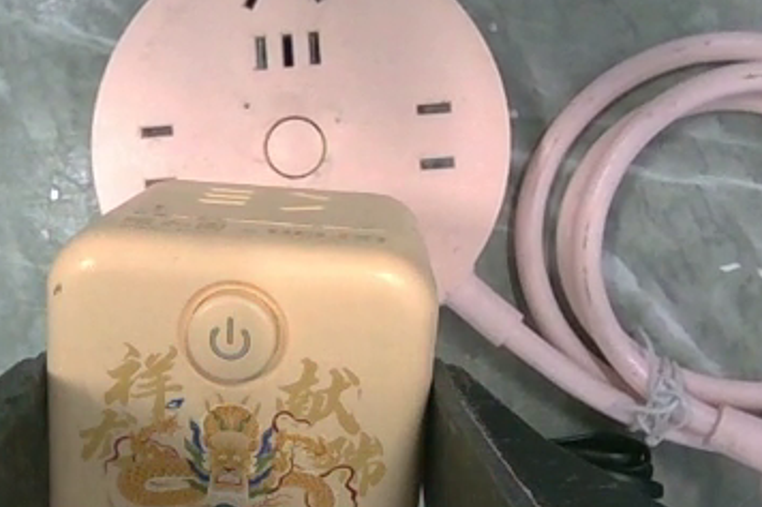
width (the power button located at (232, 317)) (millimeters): 13
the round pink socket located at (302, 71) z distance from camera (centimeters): 21.9
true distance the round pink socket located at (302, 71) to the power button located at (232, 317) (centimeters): 10.4
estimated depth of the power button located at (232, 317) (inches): 5.1
